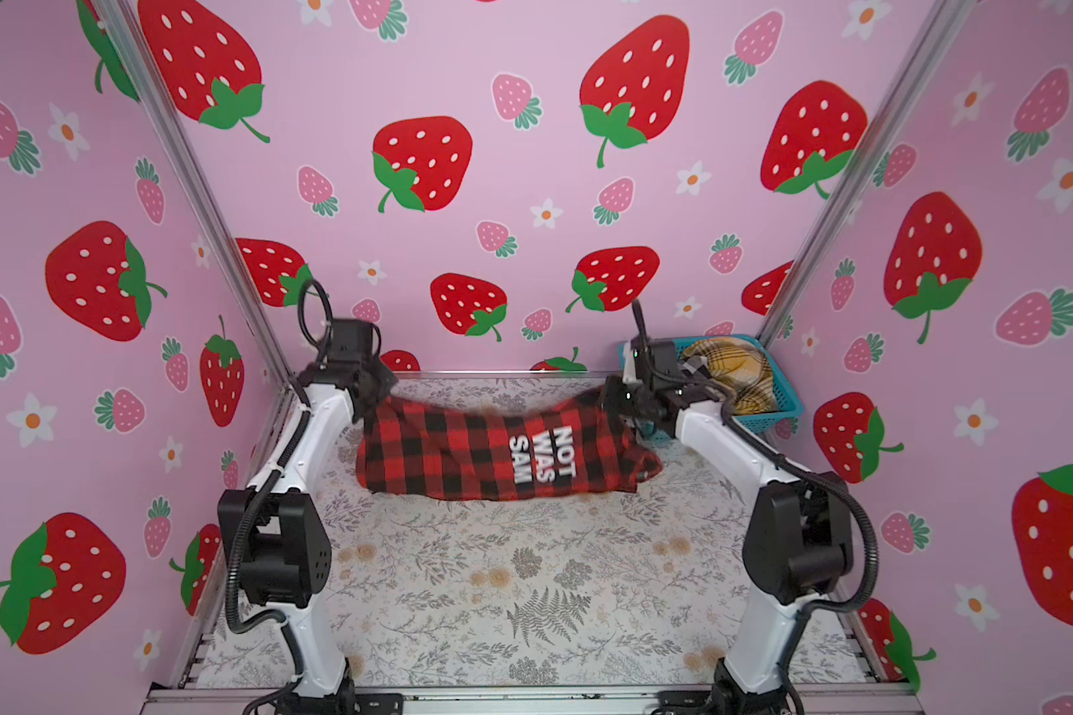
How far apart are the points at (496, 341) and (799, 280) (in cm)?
67.2
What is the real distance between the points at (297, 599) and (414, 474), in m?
0.46
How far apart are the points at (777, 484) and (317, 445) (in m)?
0.52
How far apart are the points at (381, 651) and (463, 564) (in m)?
0.20
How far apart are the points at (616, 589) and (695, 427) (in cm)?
39.2
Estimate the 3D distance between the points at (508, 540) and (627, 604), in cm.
24.7
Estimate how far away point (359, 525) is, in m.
0.97
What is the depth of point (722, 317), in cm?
114.7
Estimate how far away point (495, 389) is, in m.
1.21
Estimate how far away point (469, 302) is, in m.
1.12
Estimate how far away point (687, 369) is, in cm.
113.0
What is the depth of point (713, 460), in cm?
62.4
